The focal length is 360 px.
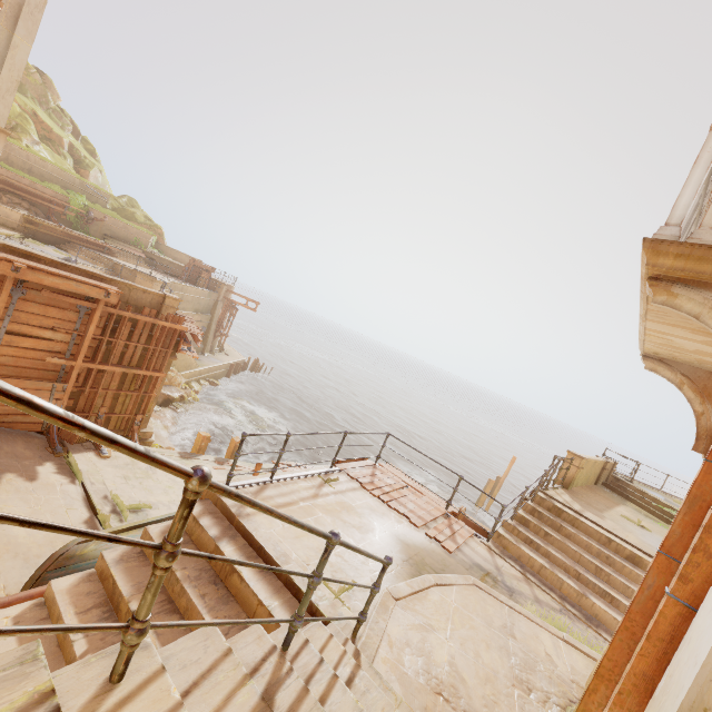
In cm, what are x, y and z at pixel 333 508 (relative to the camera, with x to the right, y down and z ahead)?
(-43, 290, 674)

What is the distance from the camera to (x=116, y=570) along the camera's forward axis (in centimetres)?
449

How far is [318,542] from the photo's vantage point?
5574 mm

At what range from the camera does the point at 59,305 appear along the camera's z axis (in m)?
10.1

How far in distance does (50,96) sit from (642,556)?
48789 millimetres

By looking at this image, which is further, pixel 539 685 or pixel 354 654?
pixel 539 685

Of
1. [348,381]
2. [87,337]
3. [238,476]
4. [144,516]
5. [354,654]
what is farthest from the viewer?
[348,381]

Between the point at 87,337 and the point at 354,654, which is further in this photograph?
the point at 87,337

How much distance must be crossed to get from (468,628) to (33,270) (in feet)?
40.0

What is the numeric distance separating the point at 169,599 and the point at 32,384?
917cm

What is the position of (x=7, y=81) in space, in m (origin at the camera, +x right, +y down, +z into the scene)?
(-15.62, -12.28, 15.95)

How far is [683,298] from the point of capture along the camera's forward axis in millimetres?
2504

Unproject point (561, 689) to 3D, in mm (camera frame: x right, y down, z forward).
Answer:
(2574, 4179, 4465)

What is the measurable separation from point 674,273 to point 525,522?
810 cm

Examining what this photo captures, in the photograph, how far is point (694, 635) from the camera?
2.26m

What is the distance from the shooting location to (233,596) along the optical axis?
4520 millimetres

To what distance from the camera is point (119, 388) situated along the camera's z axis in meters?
12.4

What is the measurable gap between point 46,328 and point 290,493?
354 inches

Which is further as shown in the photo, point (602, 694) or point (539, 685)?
point (539, 685)

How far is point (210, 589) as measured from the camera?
4492mm

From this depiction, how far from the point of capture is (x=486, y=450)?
6312 centimetres

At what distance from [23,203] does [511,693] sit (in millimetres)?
30964

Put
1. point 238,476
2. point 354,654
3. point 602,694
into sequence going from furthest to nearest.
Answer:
point 238,476 → point 602,694 → point 354,654
